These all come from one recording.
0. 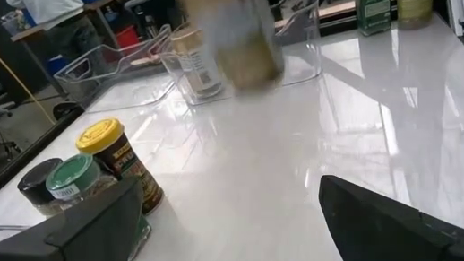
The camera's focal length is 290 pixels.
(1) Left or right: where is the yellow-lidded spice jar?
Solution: left
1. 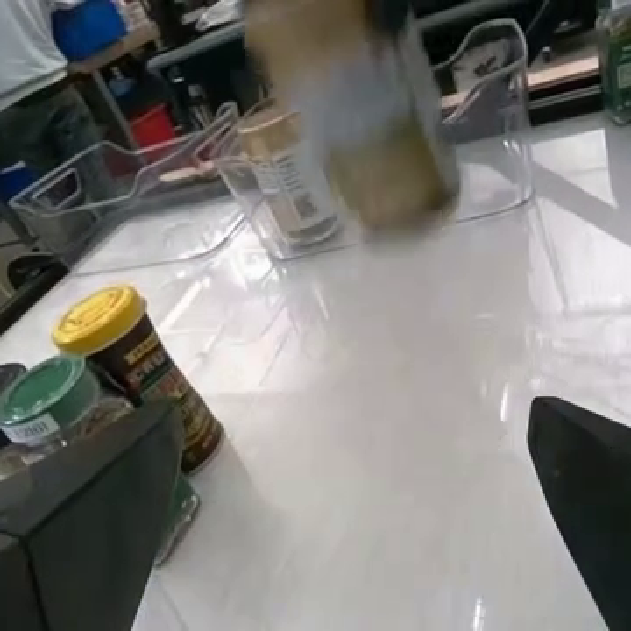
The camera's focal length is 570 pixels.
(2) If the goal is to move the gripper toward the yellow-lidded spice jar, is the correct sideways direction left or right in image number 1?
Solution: left
